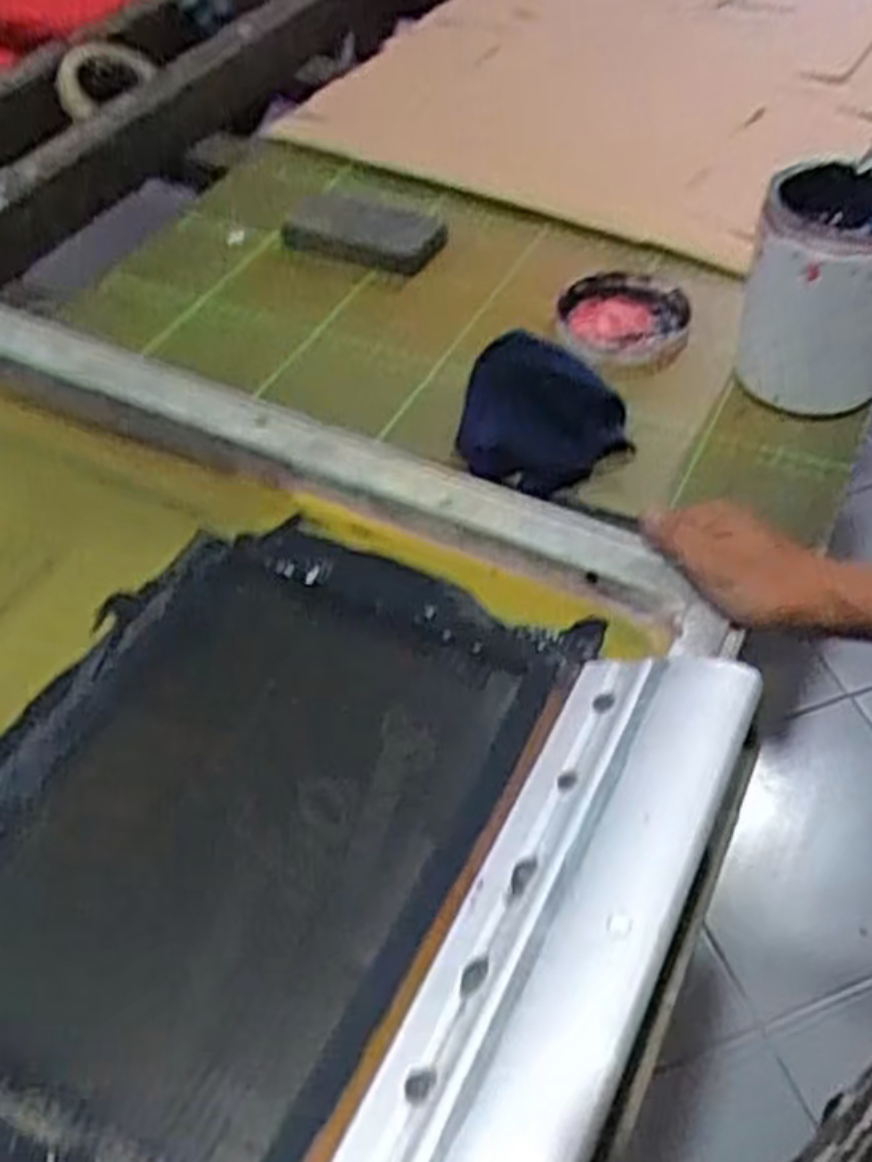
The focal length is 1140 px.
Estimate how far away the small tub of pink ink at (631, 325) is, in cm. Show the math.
Edges: (554, 317), (692, 317)
Actual size ≈ 10.6 cm
Size in pixels = 692 - 554 = 138 px
Depth = focal length * actual size / size in pixels = 1140 * 10.6 / 138 = 87.6 cm
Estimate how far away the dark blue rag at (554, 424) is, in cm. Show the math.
Edges: (454, 445), (634, 447)
Actual size ≈ 12.2 cm
Size in pixels = sqrt((634 - 454)^2 + (447 - 445)^2) = 180 px
Depth = focal length * actual size / size in pixels = 1140 * 12.2 / 180 = 77.3 cm
